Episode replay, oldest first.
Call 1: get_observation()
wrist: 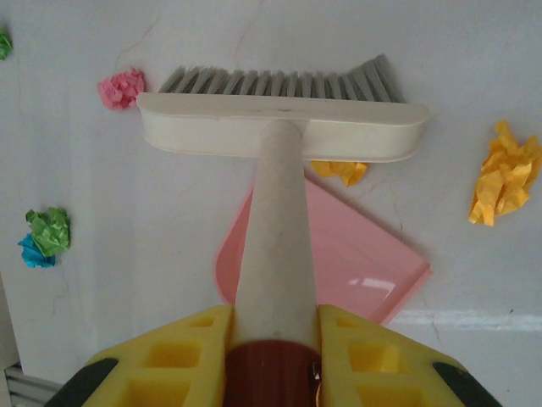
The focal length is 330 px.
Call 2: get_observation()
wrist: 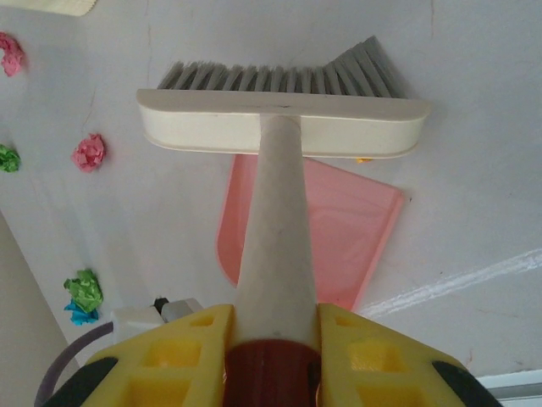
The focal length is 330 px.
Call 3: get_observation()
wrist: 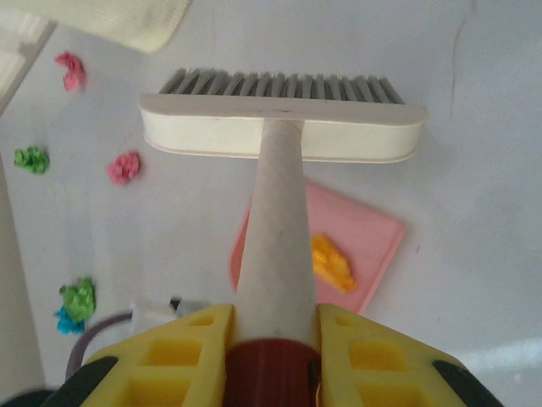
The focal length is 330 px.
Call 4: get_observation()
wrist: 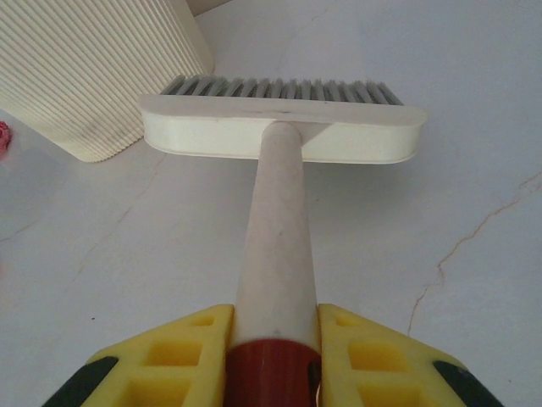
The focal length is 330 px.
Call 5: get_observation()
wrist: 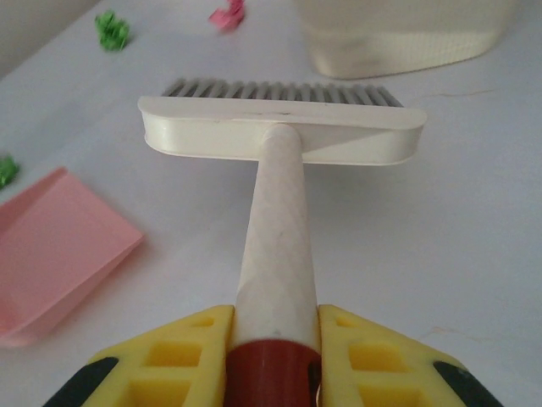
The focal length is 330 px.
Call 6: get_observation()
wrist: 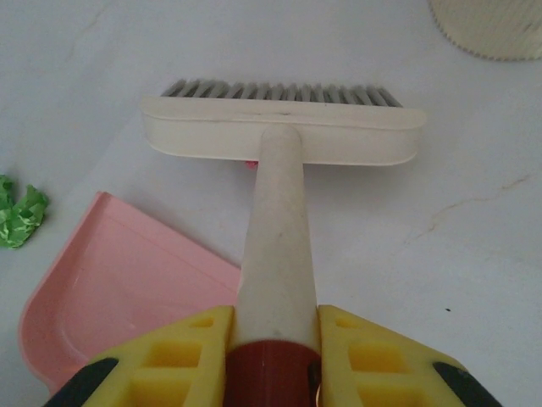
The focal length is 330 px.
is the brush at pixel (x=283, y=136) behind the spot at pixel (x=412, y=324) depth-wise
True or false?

False.

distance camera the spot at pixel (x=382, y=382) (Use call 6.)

About 6.1 centimetres.

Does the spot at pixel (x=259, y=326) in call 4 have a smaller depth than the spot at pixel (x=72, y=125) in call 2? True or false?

True.

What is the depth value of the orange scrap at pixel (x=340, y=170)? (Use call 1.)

About 24.5 centimetres.

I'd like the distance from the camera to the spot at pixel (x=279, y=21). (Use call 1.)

About 26.2 centimetres.

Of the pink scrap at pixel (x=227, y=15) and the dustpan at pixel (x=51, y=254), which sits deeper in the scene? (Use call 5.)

The pink scrap.

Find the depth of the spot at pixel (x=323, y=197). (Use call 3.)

About 30.5 centimetres.

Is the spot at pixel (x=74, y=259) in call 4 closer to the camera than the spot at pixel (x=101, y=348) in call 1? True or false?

True.

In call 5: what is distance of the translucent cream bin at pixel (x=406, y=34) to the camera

About 29.1 centimetres.

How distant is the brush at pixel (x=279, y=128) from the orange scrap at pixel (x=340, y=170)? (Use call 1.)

About 10.2 centimetres.

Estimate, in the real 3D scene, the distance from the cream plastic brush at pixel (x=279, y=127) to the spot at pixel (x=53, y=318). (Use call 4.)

About 25.7 centimetres.

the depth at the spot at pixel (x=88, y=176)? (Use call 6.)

About 29.7 centimetres.

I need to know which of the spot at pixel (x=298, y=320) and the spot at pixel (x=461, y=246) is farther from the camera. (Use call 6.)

The spot at pixel (x=461, y=246).

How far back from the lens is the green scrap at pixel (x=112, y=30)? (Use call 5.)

About 49.7 centimetres.

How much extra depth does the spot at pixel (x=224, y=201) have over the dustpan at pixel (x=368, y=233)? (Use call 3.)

About 9.0 centimetres.

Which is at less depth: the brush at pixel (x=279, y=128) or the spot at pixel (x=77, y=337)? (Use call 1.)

The brush at pixel (x=279, y=128).

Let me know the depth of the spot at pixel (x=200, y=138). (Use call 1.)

About 16.9 centimetres.

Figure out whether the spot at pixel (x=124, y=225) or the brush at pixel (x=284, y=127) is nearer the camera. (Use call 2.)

The brush at pixel (x=284, y=127).

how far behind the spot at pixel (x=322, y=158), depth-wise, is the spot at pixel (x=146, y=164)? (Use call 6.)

About 11.2 centimetres.

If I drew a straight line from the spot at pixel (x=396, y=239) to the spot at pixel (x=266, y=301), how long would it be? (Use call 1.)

About 18.2 centimetres.

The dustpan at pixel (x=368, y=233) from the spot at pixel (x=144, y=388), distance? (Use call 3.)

About 24.4 centimetres.

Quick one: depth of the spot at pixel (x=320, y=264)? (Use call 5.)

About 23.5 centimetres.

